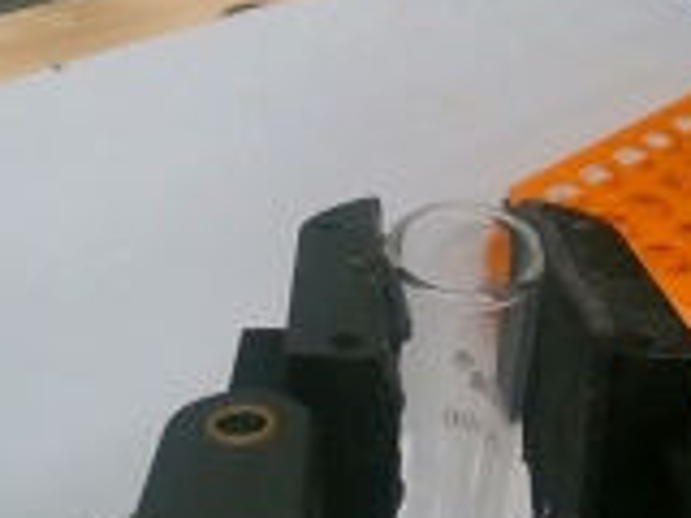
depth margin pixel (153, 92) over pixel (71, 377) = 15 centimeters.
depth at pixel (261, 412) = 8 centimeters.
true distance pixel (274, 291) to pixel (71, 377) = 8 centimeters.
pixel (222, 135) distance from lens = 44 centimeters.
